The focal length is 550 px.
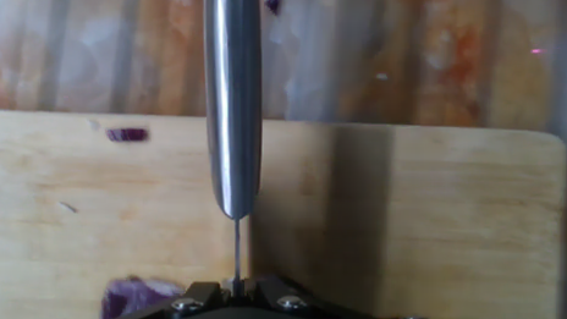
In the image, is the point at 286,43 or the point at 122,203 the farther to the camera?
the point at 286,43

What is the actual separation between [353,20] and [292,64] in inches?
1.64

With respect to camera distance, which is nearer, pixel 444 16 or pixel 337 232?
pixel 337 232

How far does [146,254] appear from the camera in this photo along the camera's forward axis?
0.932 feet

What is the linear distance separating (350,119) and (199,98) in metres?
0.084

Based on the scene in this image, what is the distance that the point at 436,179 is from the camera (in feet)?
0.947

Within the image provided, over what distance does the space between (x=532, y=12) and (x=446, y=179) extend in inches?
4.19

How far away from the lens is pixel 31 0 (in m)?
0.302

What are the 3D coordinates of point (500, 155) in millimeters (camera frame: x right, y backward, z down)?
(110, -290, -2)

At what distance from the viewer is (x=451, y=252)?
0.289m

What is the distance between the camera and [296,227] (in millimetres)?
287

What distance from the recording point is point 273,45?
0.306 meters

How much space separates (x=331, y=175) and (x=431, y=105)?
7.1cm

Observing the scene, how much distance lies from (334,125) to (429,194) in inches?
2.36

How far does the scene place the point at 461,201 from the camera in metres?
0.289

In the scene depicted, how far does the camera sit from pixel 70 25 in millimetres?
302

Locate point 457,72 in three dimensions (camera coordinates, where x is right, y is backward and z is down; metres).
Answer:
(0.095, -0.308, -0.048)

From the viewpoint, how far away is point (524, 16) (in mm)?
309

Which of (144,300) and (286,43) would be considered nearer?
(144,300)

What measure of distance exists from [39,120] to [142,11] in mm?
82

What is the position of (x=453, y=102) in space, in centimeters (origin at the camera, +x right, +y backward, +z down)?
(9.3, -30.8, -3.2)
